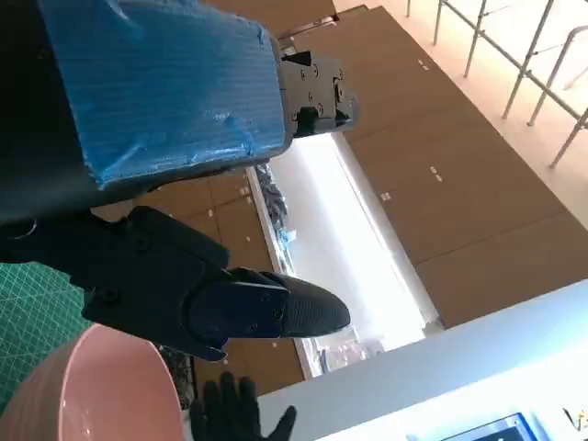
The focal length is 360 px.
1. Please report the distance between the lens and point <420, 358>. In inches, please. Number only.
38.8
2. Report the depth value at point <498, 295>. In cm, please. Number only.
184.1
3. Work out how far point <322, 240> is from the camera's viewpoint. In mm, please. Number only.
2254
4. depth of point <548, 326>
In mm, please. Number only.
955
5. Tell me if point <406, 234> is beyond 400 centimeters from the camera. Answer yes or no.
no
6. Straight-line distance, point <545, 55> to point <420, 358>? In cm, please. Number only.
280.3
